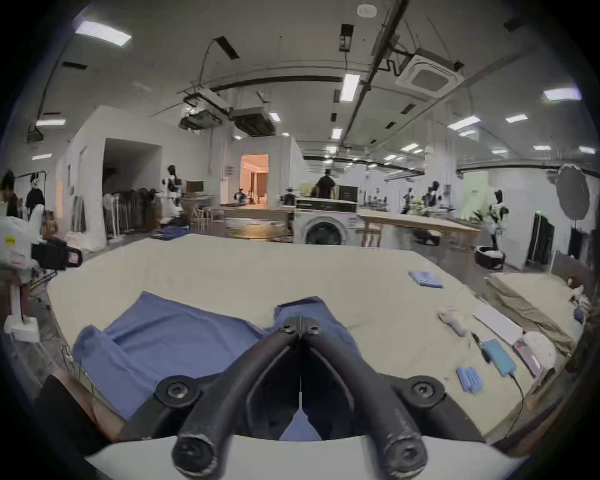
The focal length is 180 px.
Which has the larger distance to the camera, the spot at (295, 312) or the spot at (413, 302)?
spot at (413, 302)
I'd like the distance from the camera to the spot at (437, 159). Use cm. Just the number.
465.1
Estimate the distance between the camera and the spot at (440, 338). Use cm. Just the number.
32.9
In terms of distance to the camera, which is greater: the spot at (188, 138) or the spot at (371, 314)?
spot at (188, 138)
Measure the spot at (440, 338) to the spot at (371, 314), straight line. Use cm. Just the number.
22.0
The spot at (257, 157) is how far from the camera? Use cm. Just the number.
610.7
